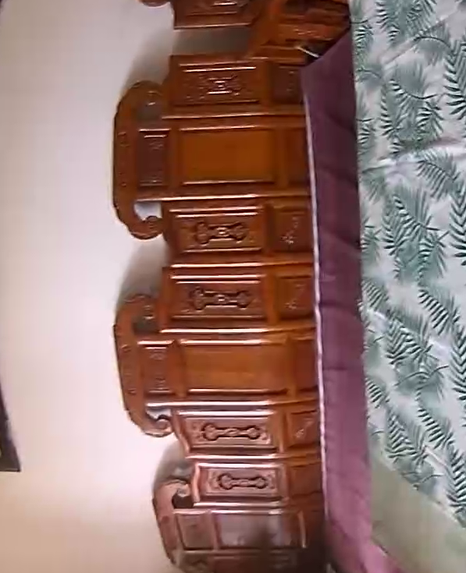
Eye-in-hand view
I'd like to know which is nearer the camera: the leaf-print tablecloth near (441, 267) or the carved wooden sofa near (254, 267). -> the leaf-print tablecloth
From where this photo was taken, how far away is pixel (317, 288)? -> roughly 1.53 m
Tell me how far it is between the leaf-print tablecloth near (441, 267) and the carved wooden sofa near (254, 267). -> roughly 0.96 m
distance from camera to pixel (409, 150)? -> roughly 0.72 m
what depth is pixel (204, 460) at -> roughly 1.73 m
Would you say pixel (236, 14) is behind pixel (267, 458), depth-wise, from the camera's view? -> no
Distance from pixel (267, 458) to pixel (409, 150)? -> roughly 1.33 m
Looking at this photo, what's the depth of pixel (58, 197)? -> roughly 1.58 m
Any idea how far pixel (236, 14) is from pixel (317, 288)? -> roughly 0.98 m
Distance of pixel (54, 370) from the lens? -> roughly 1.67 m
